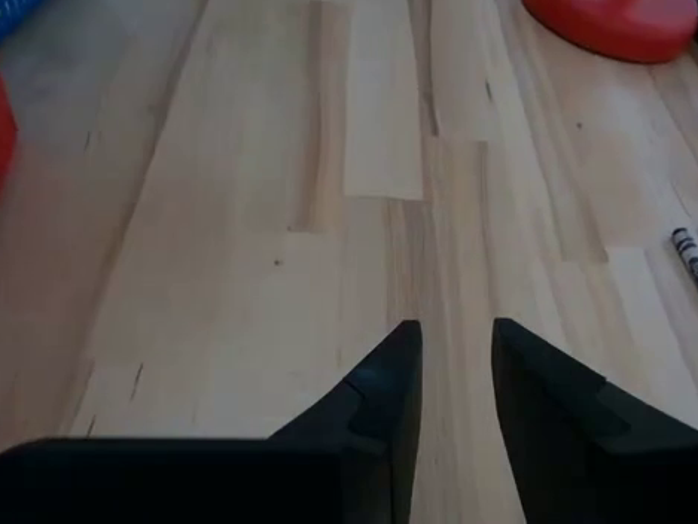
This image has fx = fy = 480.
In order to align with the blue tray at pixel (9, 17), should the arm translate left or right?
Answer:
From what I can see, left.
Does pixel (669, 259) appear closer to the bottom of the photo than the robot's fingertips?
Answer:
No.
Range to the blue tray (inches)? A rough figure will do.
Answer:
Around 10 inches.
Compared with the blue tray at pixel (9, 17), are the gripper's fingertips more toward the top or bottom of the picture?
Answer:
The gripper's fingertips are nearer the bottom of the picture than the blue tray at pixel (9, 17).
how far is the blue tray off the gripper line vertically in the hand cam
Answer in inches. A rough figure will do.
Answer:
Target offset 3 inches up.
